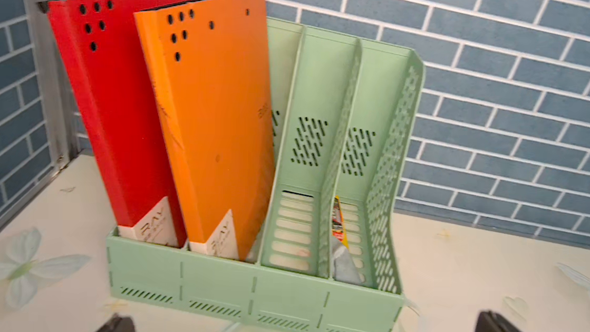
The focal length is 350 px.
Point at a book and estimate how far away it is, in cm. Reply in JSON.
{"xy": [201, 38], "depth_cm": 34.7}
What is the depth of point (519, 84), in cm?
54.9
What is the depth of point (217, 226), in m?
0.399
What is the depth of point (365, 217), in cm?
59.7
